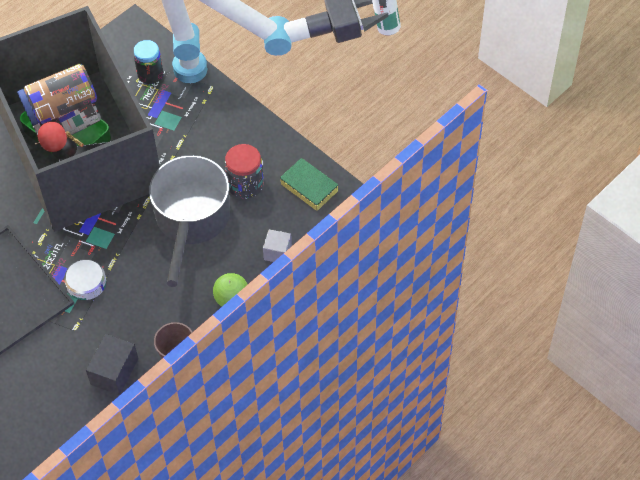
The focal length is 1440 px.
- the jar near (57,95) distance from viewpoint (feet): 10.1
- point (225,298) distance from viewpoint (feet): 9.8
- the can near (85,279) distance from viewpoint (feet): 10.0
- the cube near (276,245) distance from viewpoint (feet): 10.0
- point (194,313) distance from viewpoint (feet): 9.9
